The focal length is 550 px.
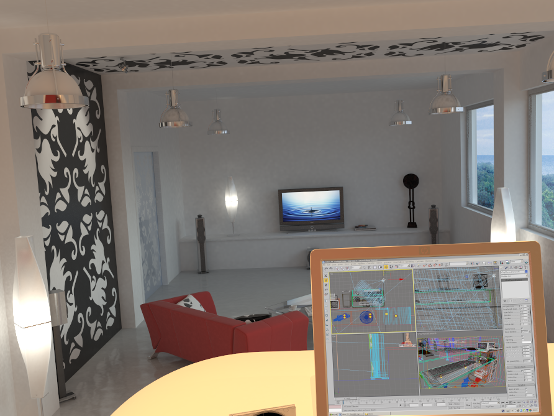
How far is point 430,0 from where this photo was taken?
4340 mm

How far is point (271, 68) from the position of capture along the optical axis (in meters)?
7.28

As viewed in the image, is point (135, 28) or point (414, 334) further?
point (135, 28)

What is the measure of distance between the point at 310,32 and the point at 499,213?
3808 millimetres

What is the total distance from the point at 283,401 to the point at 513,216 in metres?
6.27

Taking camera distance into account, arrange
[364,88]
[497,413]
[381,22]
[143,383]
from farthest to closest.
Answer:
[364,88] > [143,383] > [381,22] > [497,413]

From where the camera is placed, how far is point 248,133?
11.7m

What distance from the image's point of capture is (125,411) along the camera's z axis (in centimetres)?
168

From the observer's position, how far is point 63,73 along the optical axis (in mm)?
3195

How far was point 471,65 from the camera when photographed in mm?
7137

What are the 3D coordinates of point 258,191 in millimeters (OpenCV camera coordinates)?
(-392, -345, 11793)

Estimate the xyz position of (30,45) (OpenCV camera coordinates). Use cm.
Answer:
(-206, -136, 462)

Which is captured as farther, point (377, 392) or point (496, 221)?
point (496, 221)

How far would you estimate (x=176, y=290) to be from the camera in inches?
387

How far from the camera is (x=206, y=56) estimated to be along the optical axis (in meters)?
6.37

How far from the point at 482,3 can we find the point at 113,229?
542 cm

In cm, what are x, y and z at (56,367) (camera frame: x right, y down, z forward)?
(-218, 158, 546)

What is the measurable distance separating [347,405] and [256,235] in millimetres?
10316

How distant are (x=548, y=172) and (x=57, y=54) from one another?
18.8ft

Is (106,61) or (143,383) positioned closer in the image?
(143,383)

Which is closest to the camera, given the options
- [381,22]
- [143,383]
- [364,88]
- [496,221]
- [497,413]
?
[497,413]

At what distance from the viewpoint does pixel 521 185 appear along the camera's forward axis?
23.8 feet

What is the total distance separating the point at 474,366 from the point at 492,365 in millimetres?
35
